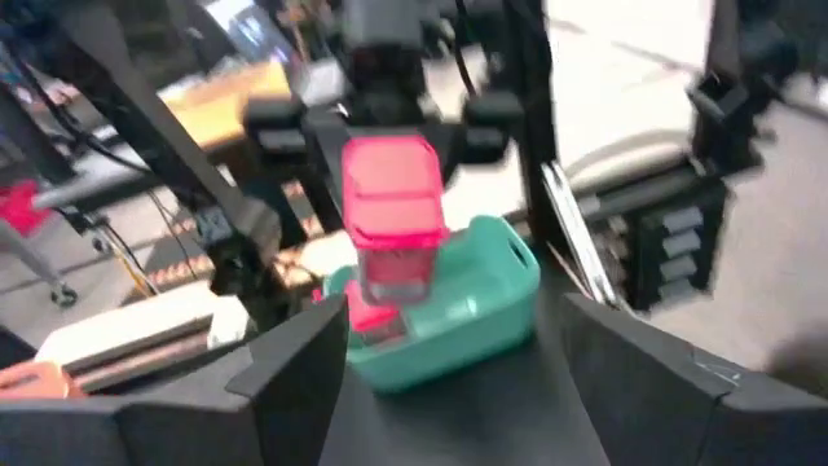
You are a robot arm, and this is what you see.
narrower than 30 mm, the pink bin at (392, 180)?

No

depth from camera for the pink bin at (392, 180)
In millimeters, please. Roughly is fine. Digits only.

213

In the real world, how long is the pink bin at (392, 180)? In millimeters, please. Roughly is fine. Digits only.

96

